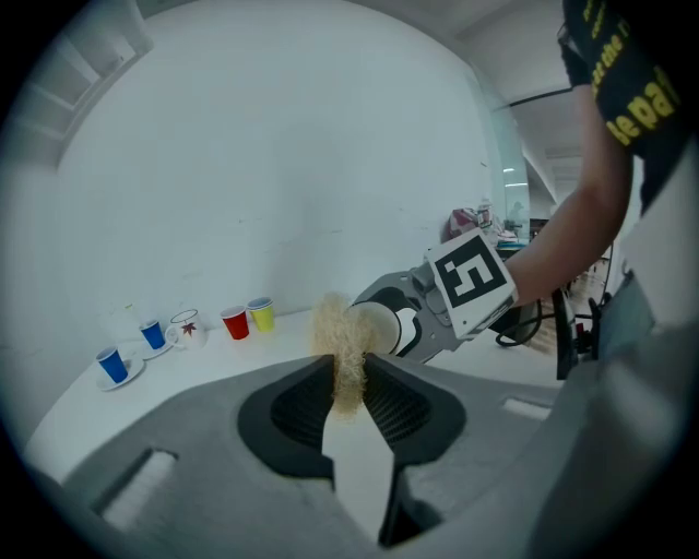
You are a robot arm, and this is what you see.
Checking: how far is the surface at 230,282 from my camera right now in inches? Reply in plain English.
From where the picture was taken, the surface at 230,282 is about 17 inches away.
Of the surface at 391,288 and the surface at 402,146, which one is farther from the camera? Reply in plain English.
Between the surface at 402,146 and the surface at 391,288, the greater distance from the camera belongs to the surface at 402,146.
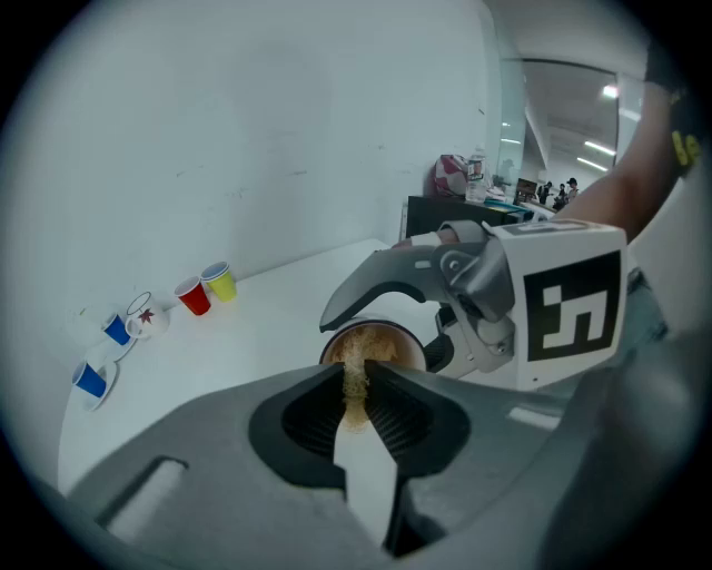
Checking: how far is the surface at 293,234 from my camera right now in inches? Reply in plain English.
From where the picture was taken, the surface at 293,234 is about 18 inches away.
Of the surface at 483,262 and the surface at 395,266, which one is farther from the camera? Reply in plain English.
Between the surface at 395,266 and the surface at 483,262, the greater distance from the camera belongs to the surface at 395,266.
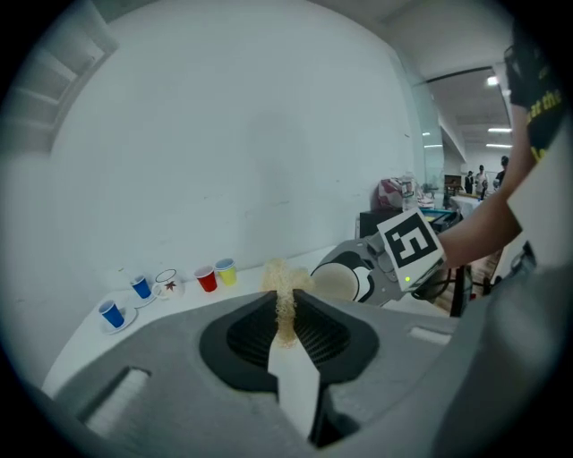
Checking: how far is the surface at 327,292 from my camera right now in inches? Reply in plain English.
From where the picture was taken, the surface at 327,292 is about 8 inches away.
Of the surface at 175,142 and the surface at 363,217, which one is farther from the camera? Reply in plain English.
Between the surface at 363,217 and the surface at 175,142, the greater distance from the camera belongs to the surface at 363,217.
